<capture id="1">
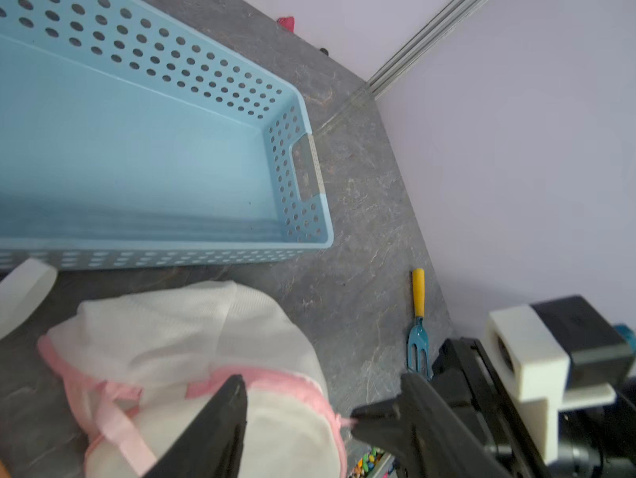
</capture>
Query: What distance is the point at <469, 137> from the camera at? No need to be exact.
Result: The depth is 639 millimeters.
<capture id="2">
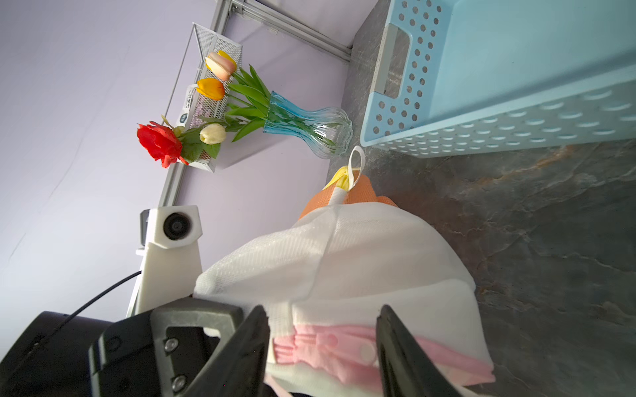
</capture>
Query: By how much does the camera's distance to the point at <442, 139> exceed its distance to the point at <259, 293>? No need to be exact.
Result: Around 49 millimeters, I think.
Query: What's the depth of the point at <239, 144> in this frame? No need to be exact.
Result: Roughly 621 millimeters from the viewpoint.
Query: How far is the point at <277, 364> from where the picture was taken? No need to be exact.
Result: The depth is 117 millimeters.
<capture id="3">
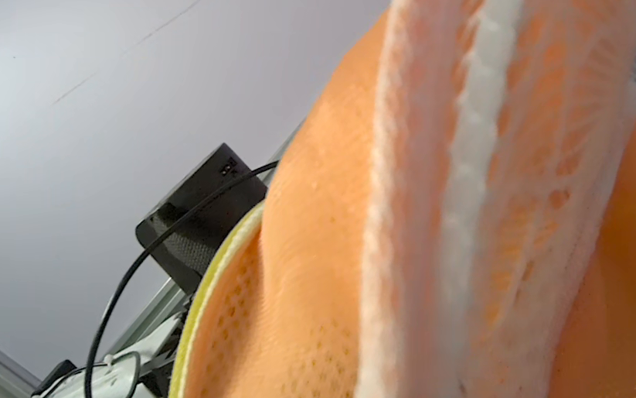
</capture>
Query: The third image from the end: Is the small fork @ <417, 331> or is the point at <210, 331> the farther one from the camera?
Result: I think the small fork @ <417, 331>.
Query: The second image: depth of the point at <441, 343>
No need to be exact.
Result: Estimated at 113 millimeters.
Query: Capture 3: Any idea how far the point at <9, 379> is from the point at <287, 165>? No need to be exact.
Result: approx 791 millimeters
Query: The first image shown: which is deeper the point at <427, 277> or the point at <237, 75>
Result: the point at <427, 277>
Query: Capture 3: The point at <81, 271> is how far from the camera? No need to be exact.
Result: Roughly 758 millimeters from the viewpoint.
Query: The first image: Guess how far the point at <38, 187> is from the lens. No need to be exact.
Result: Somewhere near 211 millimeters.
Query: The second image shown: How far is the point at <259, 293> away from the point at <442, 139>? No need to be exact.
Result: My estimate is 179 millimeters.
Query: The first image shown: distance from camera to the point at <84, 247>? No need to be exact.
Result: Roughly 157 millimeters from the viewpoint.
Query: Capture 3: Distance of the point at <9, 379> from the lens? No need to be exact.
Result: It's roughly 771 millimeters from the lens.
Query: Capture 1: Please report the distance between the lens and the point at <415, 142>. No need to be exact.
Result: I'd estimate 725 millimeters.
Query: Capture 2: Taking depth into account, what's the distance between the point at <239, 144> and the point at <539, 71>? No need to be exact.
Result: Estimated: 598 millimeters.
